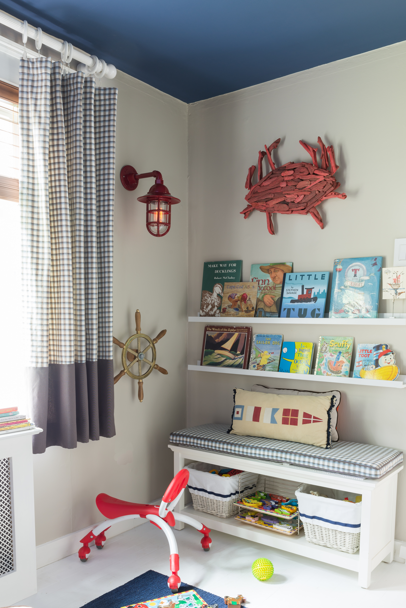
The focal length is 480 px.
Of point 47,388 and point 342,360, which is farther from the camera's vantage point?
point 342,360

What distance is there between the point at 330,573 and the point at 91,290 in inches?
67.4

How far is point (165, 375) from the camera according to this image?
118 inches

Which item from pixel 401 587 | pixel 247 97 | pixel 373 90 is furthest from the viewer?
pixel 247 97

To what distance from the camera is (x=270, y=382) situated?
2783mm

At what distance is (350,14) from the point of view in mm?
2125

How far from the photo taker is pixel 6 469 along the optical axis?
1.84 m

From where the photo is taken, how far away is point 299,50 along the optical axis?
2.45m

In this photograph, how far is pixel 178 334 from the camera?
3.09 metres

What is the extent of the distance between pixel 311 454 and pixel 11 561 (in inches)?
52.3

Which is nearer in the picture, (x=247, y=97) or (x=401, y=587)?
(x=401, y=587)

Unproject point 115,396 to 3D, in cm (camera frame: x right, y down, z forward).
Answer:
(-48, 51, 265)

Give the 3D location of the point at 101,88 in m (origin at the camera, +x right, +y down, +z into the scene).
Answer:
(-0.50, -1.06, 2.35)

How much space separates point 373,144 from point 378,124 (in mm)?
101

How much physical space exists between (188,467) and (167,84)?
226 centimetres

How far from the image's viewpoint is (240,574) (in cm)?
217

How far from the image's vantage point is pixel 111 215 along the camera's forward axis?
2354mm

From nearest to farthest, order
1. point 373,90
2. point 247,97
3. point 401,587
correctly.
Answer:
point 401,587, point 373,90, point 247,97

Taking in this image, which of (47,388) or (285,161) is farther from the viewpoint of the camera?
(285,161)

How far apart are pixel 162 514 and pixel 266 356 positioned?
101cm

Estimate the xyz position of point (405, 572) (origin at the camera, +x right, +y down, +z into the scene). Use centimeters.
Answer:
(94, 124, 220)

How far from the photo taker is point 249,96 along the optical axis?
2891mm

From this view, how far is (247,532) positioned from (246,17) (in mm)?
2452
